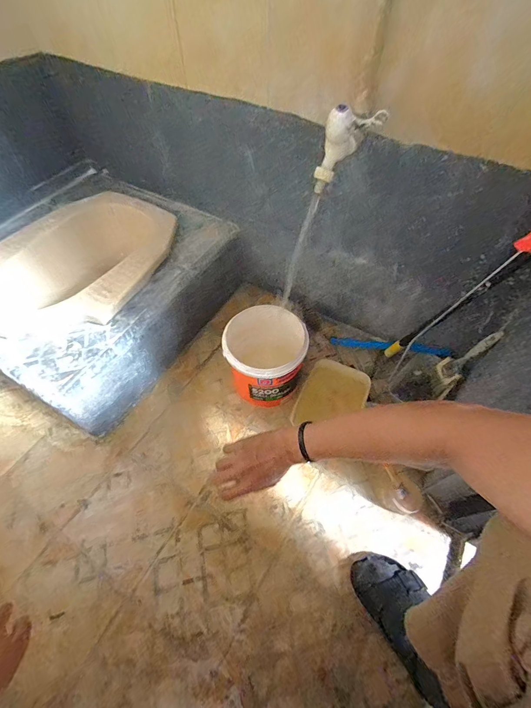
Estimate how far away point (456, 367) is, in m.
0.731
